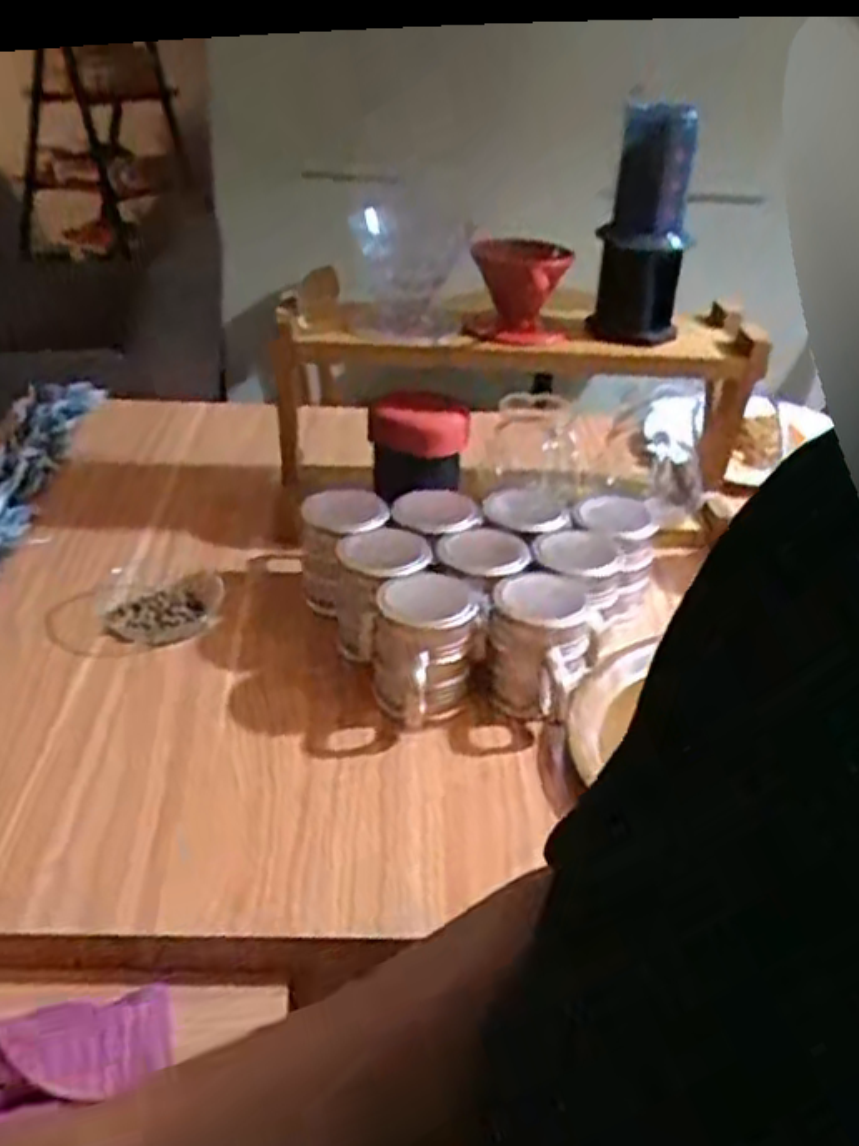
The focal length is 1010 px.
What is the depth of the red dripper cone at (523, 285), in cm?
91.8
